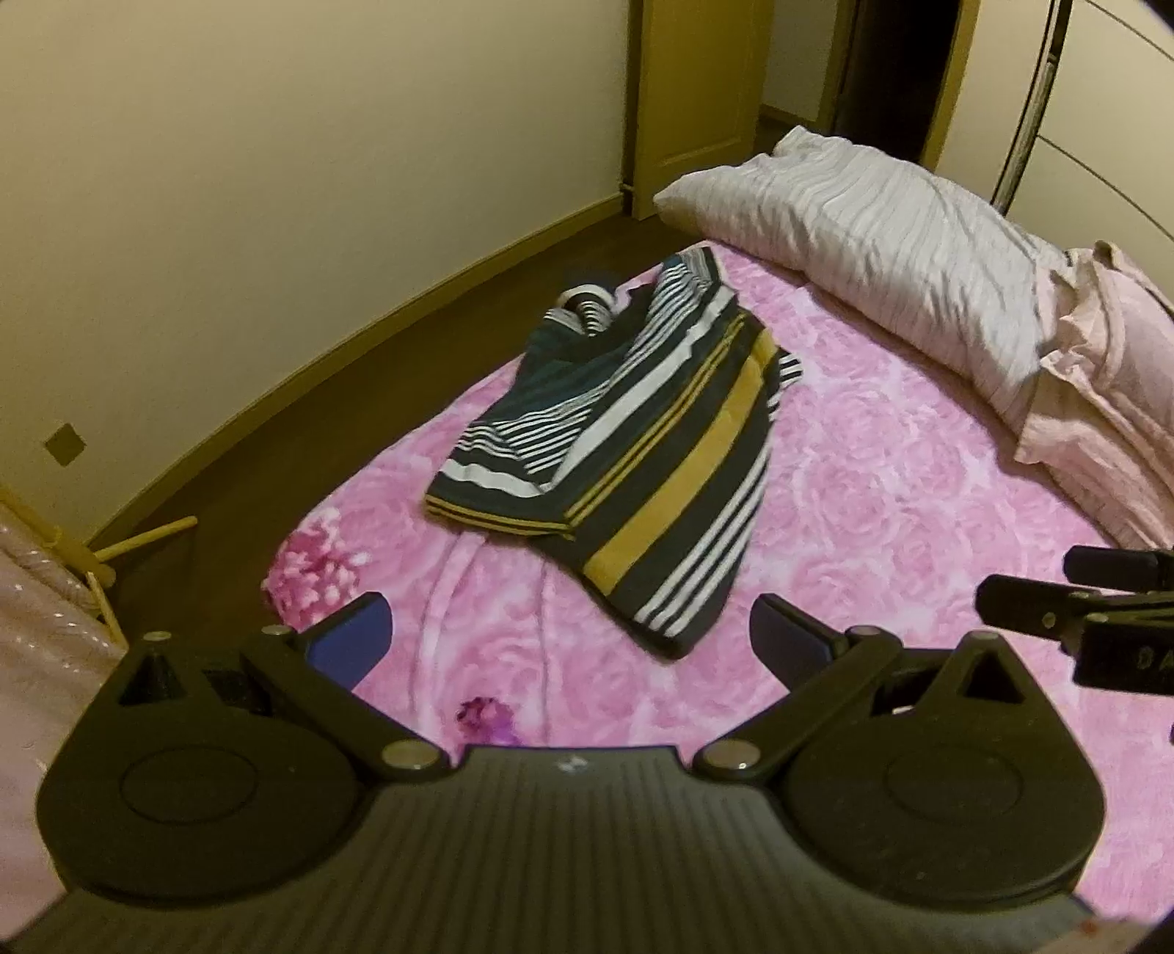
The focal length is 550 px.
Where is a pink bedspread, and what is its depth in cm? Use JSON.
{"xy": [899, 498], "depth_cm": 57.4}
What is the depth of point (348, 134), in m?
0.96
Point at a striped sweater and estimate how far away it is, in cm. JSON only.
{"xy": [621, 452], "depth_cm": 51.6}
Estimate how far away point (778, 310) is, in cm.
73.8
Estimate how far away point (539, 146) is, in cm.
139.4
